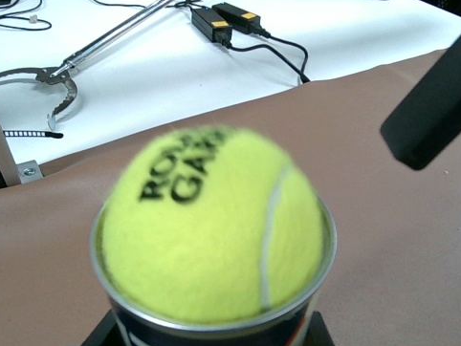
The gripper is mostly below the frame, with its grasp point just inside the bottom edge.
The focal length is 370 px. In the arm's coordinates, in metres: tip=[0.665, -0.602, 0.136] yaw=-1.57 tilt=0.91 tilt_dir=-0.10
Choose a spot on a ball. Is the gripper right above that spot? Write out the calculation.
Ball: at (212, 231)
Spot straight below the gripper: (215, 340)
Error right in the picture ≈ -0.007 m
Error up in the picture ≈ -0.013 m, ignoring height (the point only appears above the landing spot because of the viewpoint)
Picture right, in the arm's axes = (cos(yaw), sin(yaw)) = (cos(-1.57), sin(-1.57)) = (0.001, -1.000)
Picture up, in the arm's axes = (-sin(yaw), cos(yaw)) = (1.000, 0.001)
Move = error right × picture right + error up × picture up = -0.007 × (0.001, -1.000) + (-0.013) × (1.000, 0.001) = (-0.013, 0.007) m
Target = tip + move = (0.665, -0.602) + (-0.013, 0.007) = (0.652, -0.595) m
Length of the move = √((-0.013)² + 0.007²) = 0.015 m
Lined up (within 0.02 m)? 0.015 < 0.02, so yes
